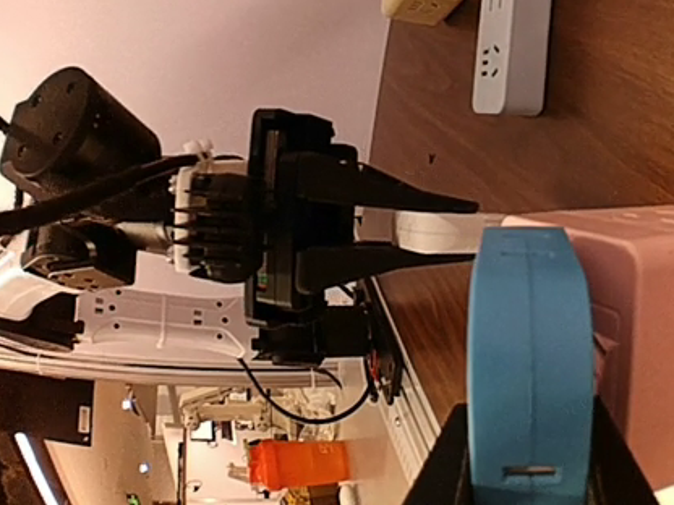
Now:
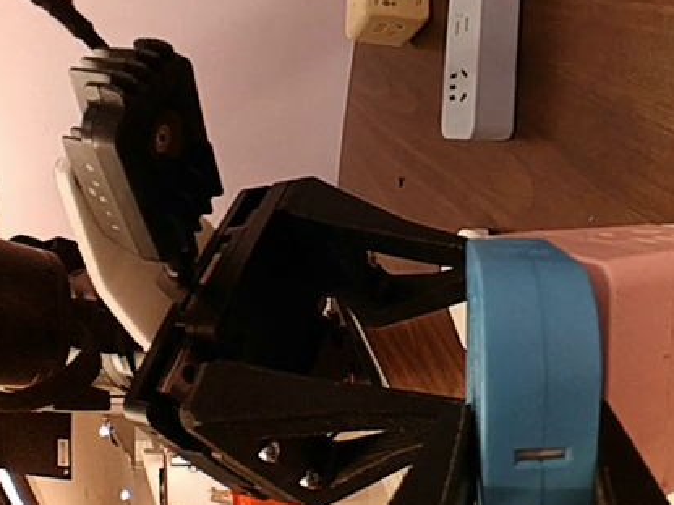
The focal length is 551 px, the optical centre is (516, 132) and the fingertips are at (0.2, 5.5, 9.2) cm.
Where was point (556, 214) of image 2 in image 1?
[583, 189]
